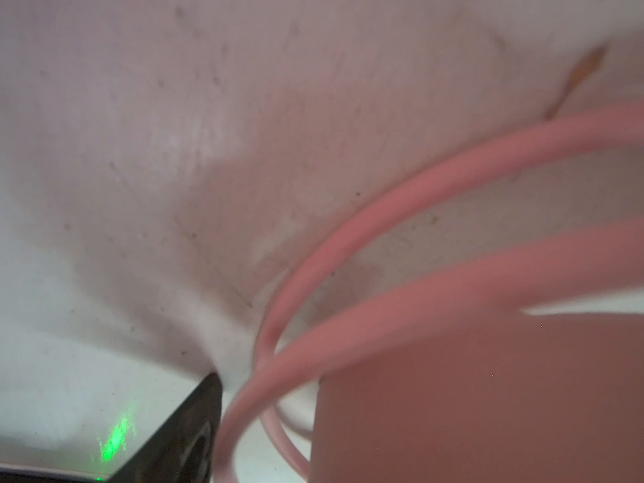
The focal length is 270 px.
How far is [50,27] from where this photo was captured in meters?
0.039

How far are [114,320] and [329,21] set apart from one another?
0.288ft

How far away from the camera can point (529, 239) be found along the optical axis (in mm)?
62

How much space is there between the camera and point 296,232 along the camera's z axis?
60 mm

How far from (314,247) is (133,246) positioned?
0.137 feet

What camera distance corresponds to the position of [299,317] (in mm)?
76

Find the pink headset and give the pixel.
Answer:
(471, 272)

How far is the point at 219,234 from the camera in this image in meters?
0.060

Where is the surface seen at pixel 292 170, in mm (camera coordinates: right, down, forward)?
(-6, -13, 52)

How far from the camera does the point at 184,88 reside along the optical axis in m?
0.044

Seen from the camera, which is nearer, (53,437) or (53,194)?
(53,194)

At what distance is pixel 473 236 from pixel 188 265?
0.221 ft

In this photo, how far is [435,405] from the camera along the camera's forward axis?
0.177 ft

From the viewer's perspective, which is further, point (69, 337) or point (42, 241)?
point (69, 337)

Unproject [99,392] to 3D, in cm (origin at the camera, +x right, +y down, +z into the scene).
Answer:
(-8.3, 5.3, 10.0)

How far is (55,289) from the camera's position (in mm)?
69

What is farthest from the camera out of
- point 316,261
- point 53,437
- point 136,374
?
point 53,437
